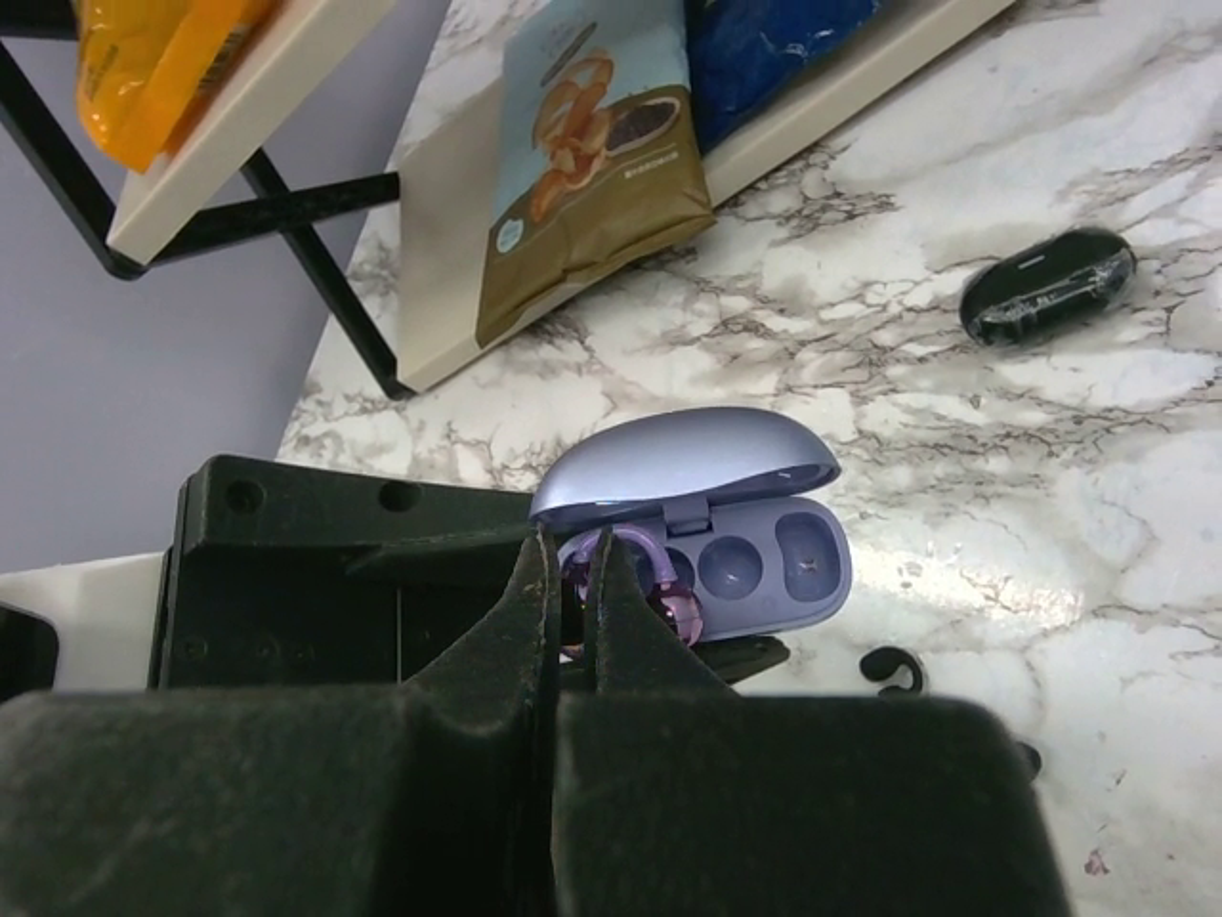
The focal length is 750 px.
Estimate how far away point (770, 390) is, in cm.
40.0
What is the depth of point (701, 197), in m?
0.401
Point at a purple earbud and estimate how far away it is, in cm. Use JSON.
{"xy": [673, 600], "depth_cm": 15.3}
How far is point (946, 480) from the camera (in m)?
0.331
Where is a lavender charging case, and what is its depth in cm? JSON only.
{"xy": [707, 478], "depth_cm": 13.8}
